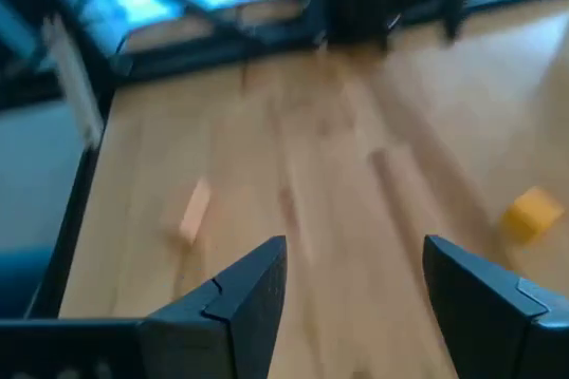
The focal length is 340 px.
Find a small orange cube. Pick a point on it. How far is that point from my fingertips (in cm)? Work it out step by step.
Where the fingertips would meet: at (359, 249), depth ≈ 10.9 cm
Small orange cube: at (534, 211), depth ≈ 28.9 cm
Ahead = object depth - fingertip depth = 28.9 - 10.9 = 18.0 cm
Right of the fingertips ≈ 16.6 cm
Down from the fingertips ≈ -0.1 cm
Distance = √(ahead² + right² + down²) = √(18.0² + 16.6² + (-0.1)²) = 24.5 cm
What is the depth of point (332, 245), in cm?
32.2
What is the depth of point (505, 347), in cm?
6.6
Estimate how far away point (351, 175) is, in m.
0.368
